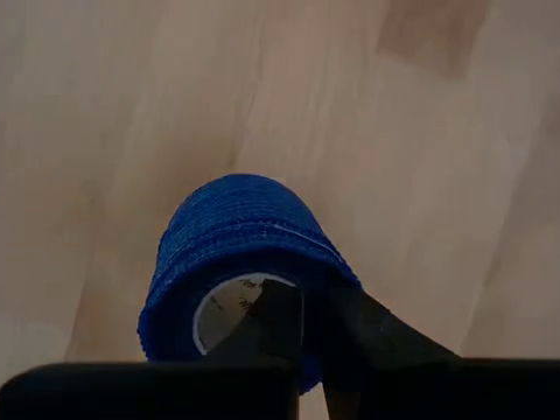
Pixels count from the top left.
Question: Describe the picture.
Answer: A blue roll that looks like tape or bandage wrap, with a pale printed core, is on a light wood surface with dark gripper parts in front of it.

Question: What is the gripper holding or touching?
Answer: Apparently a blue roll of tape

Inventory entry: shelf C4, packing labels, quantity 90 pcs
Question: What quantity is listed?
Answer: 90 pcs

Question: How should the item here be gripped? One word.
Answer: Gently

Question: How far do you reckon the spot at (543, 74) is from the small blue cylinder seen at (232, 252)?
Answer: Just about 18.2 centimetres.

